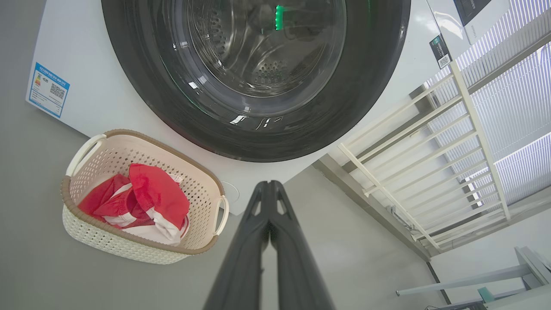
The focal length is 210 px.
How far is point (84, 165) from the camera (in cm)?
35.1
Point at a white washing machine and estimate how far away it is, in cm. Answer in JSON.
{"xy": [246, 80], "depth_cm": 45.5}
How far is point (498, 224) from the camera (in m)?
2.048
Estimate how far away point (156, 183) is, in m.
0.421
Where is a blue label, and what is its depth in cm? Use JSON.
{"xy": [48, 85], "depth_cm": 40.9}
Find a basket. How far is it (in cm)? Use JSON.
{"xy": [121, 147], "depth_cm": 44.7}
